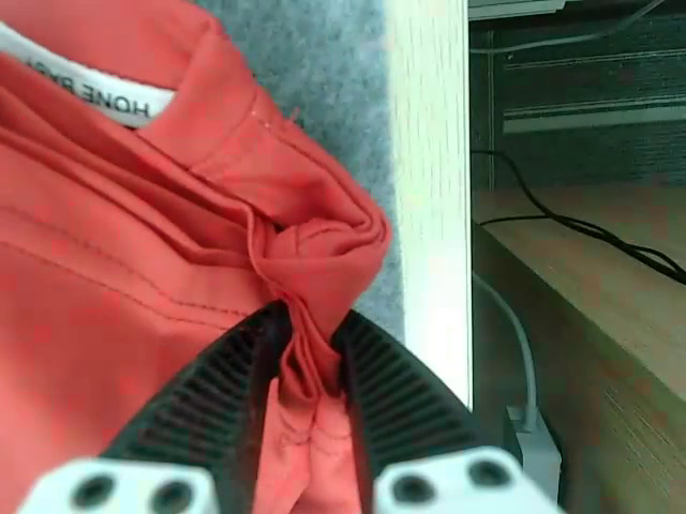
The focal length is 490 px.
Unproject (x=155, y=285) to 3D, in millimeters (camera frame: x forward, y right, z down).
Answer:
(134, -50, 9)

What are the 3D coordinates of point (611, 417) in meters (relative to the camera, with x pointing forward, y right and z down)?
(0.330, 0.185, 0.112)

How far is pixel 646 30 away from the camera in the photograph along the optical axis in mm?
913

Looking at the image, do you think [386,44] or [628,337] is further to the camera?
[628,337]

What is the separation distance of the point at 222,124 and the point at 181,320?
0.182 ft

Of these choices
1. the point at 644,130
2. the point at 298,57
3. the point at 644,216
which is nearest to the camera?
the point at 298,57

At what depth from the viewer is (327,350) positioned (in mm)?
122

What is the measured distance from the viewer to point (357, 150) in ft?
0.487

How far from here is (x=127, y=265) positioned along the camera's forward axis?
13.1 centimetres

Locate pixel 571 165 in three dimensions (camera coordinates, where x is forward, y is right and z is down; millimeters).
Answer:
(994, 477, -174)

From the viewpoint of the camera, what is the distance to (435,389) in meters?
0.099

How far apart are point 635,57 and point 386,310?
3.339 ft

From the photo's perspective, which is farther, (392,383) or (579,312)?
(579,312)

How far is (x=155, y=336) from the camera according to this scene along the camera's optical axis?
139 mm

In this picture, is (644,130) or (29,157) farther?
(644,130)

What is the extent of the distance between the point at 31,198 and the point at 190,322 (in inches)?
1.98

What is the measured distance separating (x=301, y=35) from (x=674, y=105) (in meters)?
1.064

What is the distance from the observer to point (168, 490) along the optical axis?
0.074 meters

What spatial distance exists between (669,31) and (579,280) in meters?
0.753

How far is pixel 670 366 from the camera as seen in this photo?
28.7 cm

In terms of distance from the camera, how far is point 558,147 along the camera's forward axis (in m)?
0.987

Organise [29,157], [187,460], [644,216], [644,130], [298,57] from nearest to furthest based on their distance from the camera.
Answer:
[187,460], [29,157], [298,57], [644,216], [644,130]

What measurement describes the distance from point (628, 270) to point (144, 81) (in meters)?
0.476
